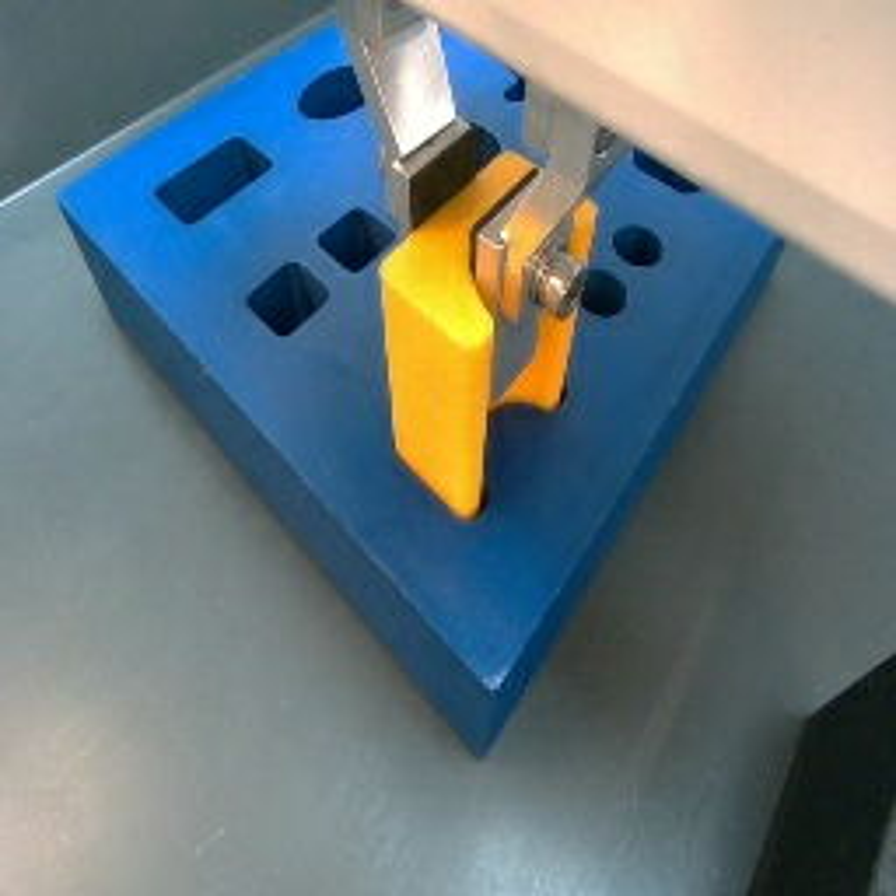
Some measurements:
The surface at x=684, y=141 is 138 mm above the table.
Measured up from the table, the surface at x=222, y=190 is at 36 mm.
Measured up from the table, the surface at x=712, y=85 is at 144 mm.
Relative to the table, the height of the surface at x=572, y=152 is 121 mm.
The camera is 176 mm above the table.
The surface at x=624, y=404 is 49 mm above the table.
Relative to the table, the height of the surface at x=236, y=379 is 50 mm.
